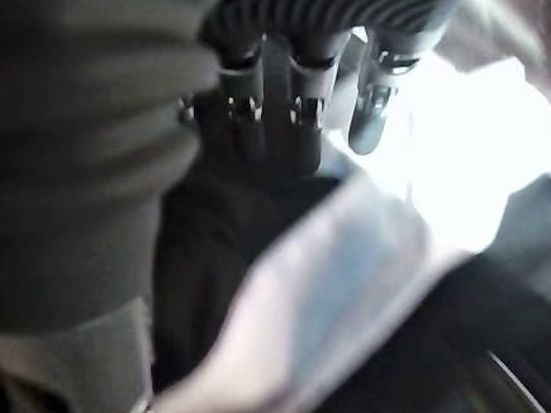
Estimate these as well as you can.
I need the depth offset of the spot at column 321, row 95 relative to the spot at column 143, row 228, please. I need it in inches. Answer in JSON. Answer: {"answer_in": 3.2}
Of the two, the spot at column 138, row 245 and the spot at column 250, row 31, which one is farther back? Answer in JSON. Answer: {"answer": "spot at column 250, row 31"}
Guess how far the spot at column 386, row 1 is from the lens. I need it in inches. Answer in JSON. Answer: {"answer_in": 3.2}
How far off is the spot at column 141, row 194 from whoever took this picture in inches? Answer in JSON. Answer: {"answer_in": 2.5}
